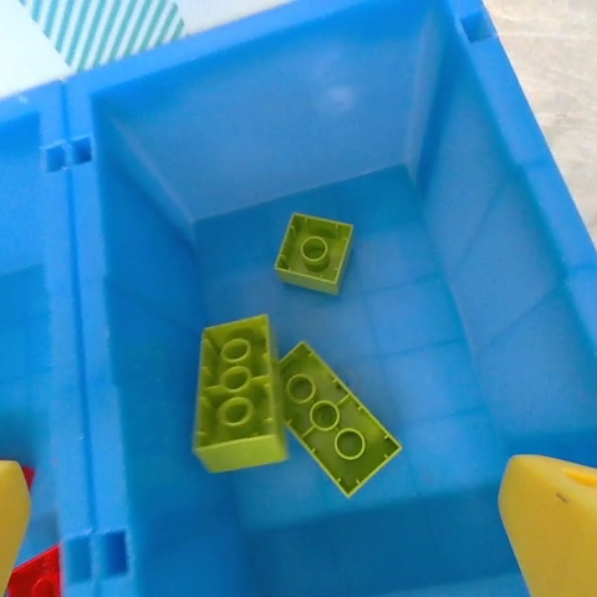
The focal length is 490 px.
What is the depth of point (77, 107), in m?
0.18
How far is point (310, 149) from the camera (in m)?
0.24
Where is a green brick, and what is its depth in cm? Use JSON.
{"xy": [316, 245], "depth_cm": 24.3}
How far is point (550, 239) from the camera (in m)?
0.14
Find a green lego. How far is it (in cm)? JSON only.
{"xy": [330, 422], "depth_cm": 21.9}
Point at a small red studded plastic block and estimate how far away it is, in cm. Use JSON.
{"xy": [37, 578], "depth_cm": 22.0}
